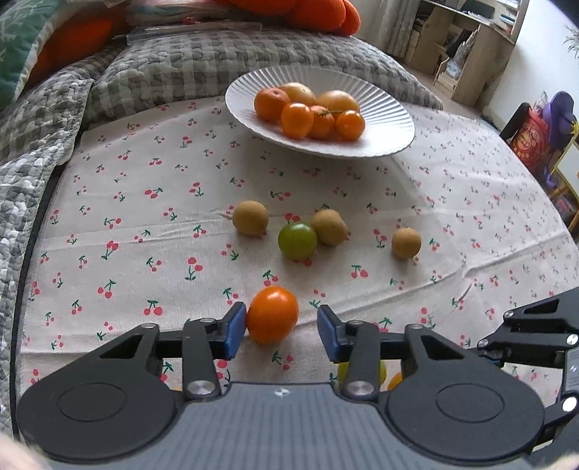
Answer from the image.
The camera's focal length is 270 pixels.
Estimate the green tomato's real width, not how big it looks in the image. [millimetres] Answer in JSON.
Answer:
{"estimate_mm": 28}
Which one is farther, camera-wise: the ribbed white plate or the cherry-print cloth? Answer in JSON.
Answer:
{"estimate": "ribbed white plate"}
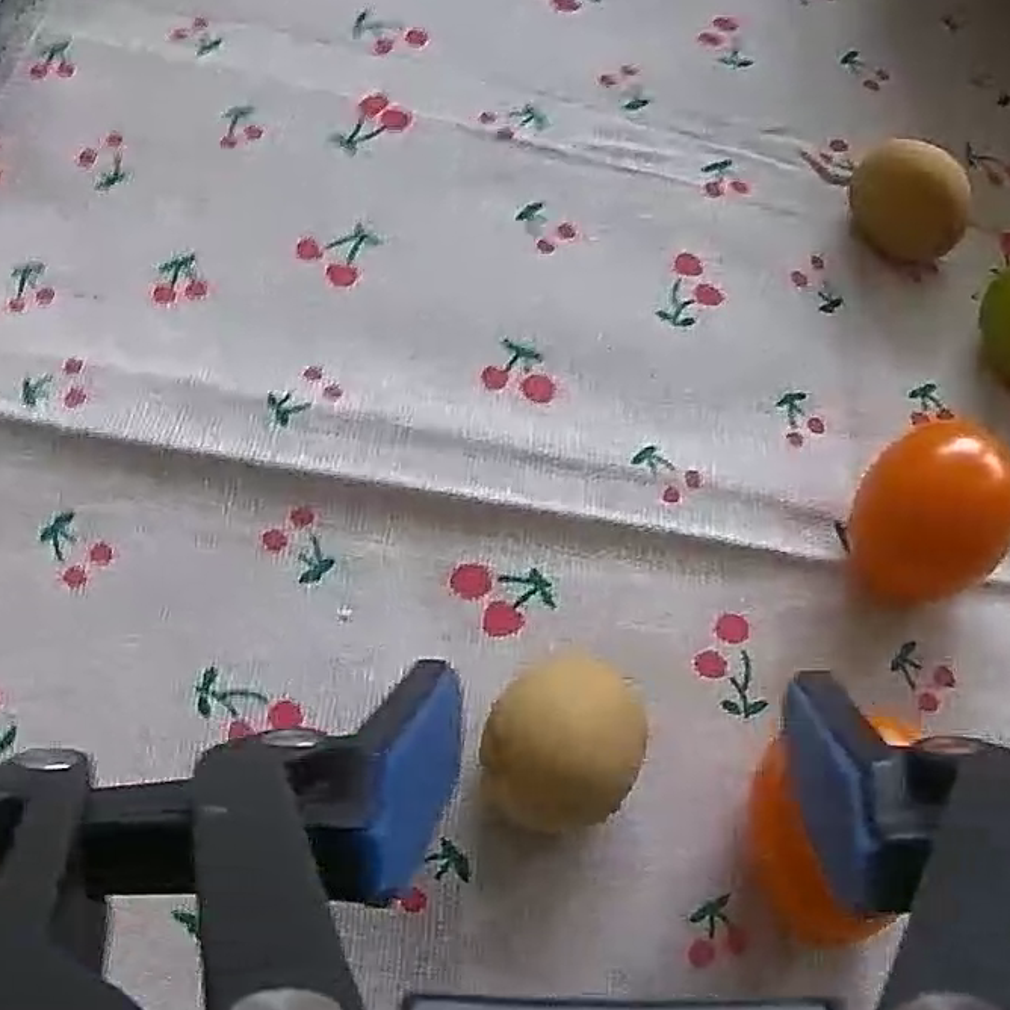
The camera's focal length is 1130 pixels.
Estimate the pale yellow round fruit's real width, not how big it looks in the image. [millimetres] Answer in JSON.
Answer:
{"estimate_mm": 25}
